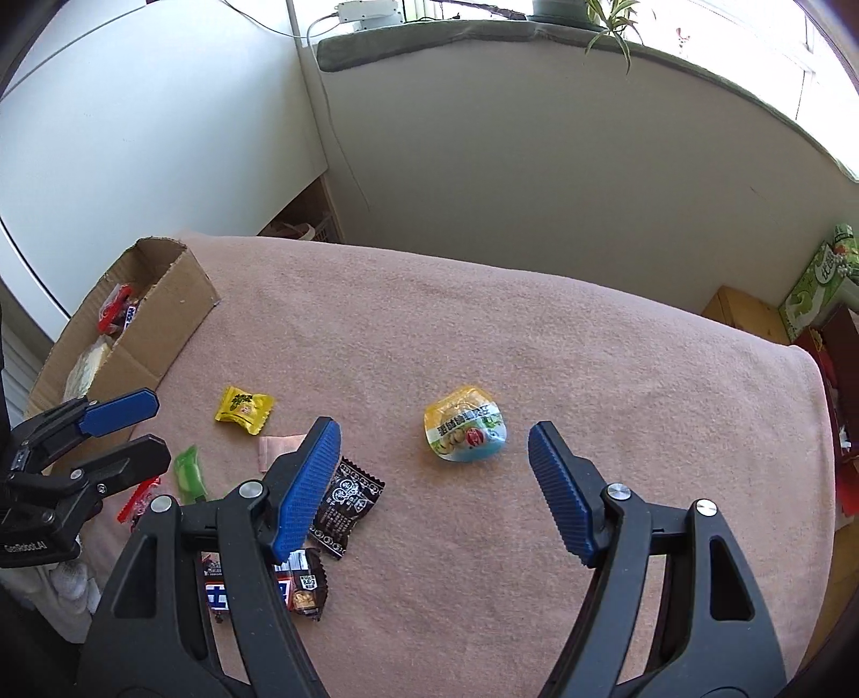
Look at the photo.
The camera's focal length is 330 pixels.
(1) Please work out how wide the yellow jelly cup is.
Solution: 4.1 cm
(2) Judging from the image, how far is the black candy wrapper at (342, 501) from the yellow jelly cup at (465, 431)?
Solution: 7.2 cm
